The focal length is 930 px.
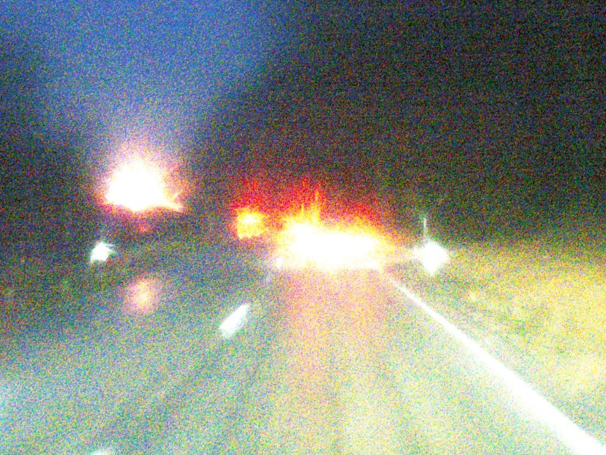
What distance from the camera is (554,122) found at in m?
25.7

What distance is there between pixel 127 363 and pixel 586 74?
17039 mm

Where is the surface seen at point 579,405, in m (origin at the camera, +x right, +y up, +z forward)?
(2.36, -1.45, 7.81)

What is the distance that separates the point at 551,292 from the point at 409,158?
38950 millimetres

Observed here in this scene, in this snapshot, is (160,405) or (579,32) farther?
(579,32)

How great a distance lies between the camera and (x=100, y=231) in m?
26.0

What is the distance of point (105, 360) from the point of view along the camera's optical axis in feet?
31.6

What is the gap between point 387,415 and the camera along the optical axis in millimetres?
7572

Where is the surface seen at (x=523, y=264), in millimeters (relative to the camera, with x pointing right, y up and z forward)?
(5050, -801, 21032)

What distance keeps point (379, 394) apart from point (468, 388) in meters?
1.03

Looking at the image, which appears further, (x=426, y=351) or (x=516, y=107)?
(x=516, y=107)

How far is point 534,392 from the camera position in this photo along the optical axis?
8.66 metres

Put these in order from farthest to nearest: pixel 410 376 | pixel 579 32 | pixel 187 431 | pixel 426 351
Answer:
1. pixel 579 32
2. pixel 426 351
3. pixel 410 376
4. pixel 187 431

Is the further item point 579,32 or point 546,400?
point 579,32

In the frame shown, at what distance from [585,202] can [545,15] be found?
4.96 m

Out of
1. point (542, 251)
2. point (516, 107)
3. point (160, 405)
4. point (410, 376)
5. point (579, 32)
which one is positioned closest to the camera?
point (160, 405)

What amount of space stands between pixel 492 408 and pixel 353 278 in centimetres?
1844

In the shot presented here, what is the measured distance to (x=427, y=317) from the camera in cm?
1571

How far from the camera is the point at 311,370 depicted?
392 inches

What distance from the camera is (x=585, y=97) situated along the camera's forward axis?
23353 mm

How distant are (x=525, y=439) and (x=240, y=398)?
2755 millimetres

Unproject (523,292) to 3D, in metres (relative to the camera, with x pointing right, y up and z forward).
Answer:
(4.19, -1.18, 17.39)

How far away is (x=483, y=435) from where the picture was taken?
705 cm
